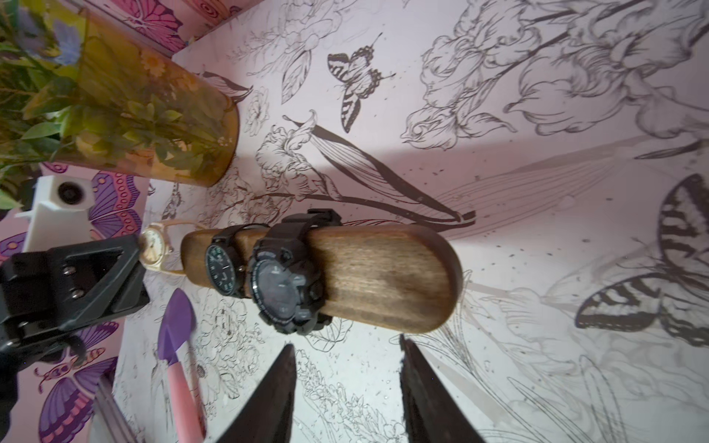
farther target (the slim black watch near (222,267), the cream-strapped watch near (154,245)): The cream-strapped watch.
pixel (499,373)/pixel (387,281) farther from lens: Pixel (499,373).
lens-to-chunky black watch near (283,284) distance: 5.5 inches.
